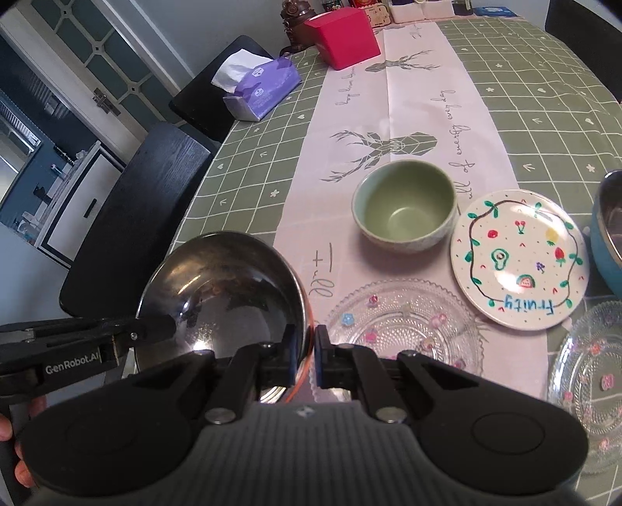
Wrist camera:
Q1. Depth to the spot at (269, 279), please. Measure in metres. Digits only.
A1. 0.177

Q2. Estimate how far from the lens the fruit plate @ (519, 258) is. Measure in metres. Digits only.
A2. 0.221

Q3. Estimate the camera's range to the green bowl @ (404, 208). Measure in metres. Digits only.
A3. 0.295

